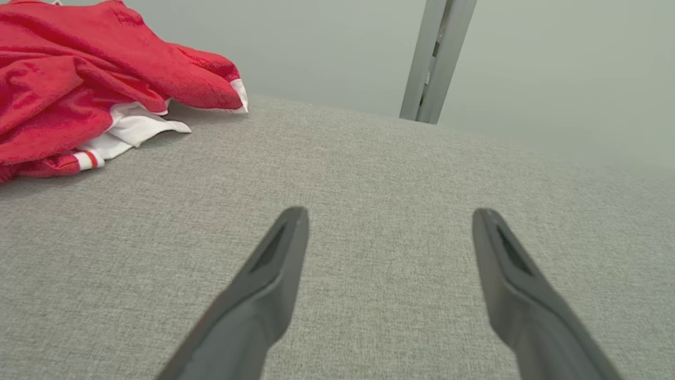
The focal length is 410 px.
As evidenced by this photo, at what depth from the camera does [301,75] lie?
715 millimetres

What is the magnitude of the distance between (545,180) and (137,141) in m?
0.344

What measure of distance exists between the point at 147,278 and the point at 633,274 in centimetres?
31.3

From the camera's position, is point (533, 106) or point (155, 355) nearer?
point (155, 355)

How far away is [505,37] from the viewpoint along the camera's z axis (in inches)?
26.21

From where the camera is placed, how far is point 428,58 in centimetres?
69.4

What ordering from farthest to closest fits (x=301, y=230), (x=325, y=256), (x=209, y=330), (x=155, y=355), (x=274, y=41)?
(x=274, y=41) > (x=325, y=256) > (x=155, y=355) > (x=301, y=230) > (x=209, y=330)

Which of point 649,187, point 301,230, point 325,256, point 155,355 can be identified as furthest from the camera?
point 649,187

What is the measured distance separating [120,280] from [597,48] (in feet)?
2.556

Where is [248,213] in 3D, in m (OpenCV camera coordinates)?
(-0.057, 0.015, 0.268)

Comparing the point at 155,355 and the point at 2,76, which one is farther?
the point at 2,76

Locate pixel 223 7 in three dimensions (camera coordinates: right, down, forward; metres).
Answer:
(-0.177, -0.287, 0.658)

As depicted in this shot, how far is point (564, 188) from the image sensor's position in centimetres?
35.5

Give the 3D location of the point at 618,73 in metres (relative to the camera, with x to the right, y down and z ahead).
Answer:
(0.512, -0.214, 0.688)

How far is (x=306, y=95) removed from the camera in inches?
28.95

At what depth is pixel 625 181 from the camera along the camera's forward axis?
397mm

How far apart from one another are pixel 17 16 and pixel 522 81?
0.697m

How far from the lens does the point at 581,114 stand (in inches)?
28.99

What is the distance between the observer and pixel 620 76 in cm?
69.0

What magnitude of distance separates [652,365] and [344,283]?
0.183 metres

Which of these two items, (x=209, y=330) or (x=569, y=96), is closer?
(x=209, y=330)

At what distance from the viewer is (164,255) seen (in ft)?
0.762

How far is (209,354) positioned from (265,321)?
1.4 centimetres
